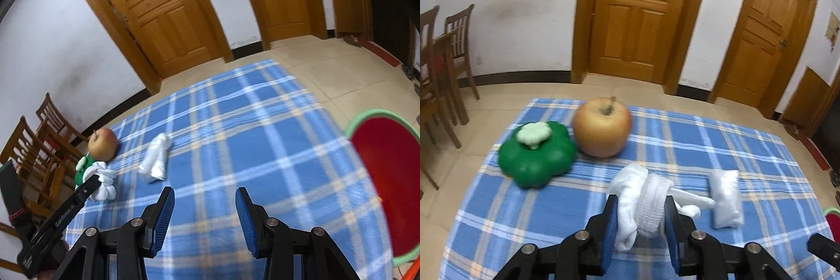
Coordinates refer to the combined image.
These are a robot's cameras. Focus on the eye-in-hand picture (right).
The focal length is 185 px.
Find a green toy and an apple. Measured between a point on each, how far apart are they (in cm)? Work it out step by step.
Green toy: at (536, 154), depth ≈ 16.5 cm
Apple: at (602, 126), depth ≈ 18.0 cm
Gap in the image plane ≈ 7.3 cm
Depth gap = 18.0 - 16.5 = 1.5 cm
Straight-line distance = sqrt(gap in the image plane^2 + depth gap^2) = sqrt(7.3^2 + 1.5^2) = 7.5 cm
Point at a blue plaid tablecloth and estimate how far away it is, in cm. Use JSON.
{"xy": [705, 147], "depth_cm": 26.8}
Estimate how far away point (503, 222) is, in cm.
12.8
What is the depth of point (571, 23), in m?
1.140
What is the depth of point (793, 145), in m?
1.599
